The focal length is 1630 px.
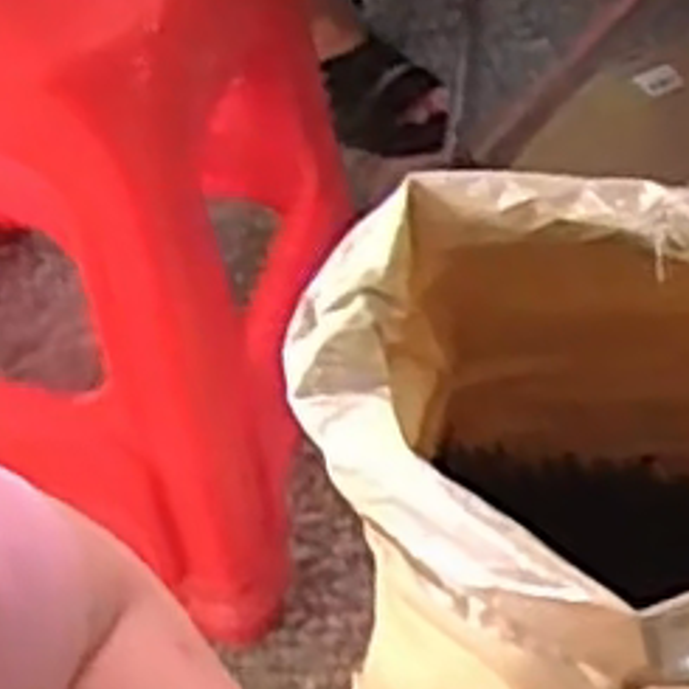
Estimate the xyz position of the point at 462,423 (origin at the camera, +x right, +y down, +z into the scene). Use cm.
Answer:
(8.4, 5.5, 116.4)

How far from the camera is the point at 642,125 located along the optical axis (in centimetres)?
167.0

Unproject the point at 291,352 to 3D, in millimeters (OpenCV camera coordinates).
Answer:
(-27, 4, 806)

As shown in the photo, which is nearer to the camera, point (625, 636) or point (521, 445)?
point (625, 636)

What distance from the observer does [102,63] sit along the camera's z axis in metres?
0.915

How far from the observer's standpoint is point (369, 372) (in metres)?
0.786

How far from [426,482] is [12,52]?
0.385 meters

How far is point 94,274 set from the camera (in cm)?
104.5

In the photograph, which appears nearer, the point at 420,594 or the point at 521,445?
the point at 420,594

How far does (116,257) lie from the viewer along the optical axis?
103.0cm

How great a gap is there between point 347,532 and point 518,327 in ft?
1.022

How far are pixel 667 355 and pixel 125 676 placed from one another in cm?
70.3

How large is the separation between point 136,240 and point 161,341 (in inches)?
4.06

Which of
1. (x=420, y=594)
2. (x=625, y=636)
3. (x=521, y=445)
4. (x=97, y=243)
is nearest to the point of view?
(x=625, y=636)

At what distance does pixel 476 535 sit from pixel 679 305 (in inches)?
13.49

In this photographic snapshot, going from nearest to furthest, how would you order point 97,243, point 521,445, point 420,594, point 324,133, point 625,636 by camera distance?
point 625,636 < point 420,594 < point 97,243 < point 521,445 < point 324,133

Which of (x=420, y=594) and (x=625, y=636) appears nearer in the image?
(x=625, y=636)

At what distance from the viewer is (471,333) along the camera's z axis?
1.064 m

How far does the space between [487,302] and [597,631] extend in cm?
39.7

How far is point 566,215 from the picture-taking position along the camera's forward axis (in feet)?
2.649

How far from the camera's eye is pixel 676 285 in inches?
37.81

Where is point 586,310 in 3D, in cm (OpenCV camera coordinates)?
(15.0, -2.1, 101.0)

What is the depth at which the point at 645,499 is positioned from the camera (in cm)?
116.6
